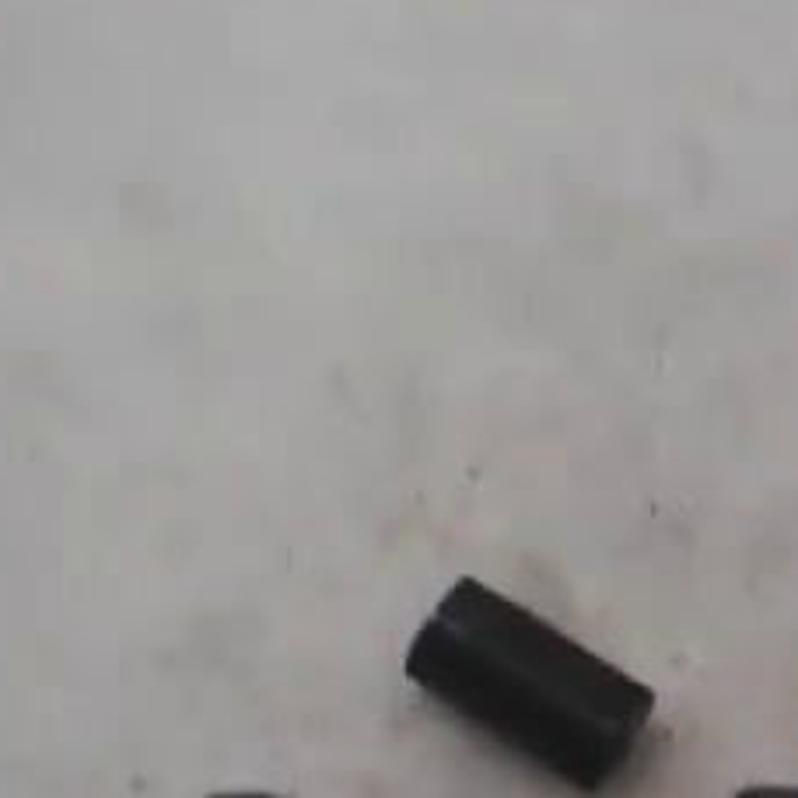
[INFO] the sleeve width estimate (cm): 1.9
[INFO] the sleeve longest dimension (cm): 3.8
